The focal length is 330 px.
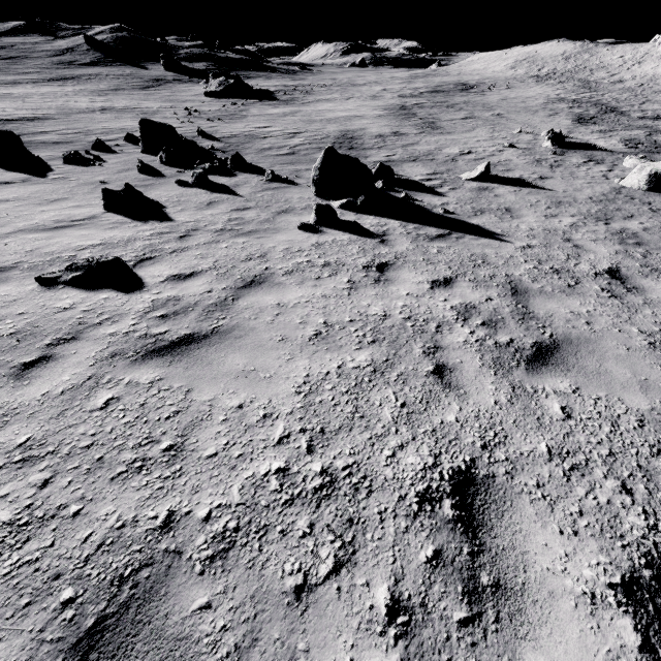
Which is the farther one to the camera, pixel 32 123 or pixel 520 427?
pixel 32 123

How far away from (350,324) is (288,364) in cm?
107

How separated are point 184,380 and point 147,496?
1159 mm

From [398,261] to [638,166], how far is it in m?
11.4

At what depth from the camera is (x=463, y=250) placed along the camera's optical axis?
659 cm

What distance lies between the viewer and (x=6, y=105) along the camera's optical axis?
26844mm

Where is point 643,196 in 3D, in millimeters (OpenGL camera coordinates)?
(9855, 4205, -10391)

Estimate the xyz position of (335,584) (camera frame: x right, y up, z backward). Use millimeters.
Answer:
(26, -1423, -1855)

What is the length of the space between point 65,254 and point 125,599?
6.07 meters

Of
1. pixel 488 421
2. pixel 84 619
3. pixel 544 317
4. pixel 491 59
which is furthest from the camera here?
pixel 491 59

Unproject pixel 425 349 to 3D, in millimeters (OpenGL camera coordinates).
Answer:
(1078, -218, -3770)

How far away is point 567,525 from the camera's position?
2.18 meters

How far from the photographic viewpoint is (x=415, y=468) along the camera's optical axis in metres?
2.49

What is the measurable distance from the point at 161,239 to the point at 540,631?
746cm

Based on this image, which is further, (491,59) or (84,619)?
(491,59)

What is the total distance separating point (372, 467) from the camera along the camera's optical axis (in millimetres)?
2480

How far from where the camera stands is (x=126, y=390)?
3.04m

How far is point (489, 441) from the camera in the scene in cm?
272

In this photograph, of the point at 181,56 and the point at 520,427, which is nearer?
the point at 520,427

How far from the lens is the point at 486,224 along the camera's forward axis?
8.09 meters

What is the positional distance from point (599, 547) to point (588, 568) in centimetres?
19

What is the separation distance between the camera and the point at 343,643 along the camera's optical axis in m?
1.65

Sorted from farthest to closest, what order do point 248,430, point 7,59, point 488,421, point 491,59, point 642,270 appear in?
1. point 491,59
2. point 7,59
3. point 642,270
4. point 488,421
5. point 248,430
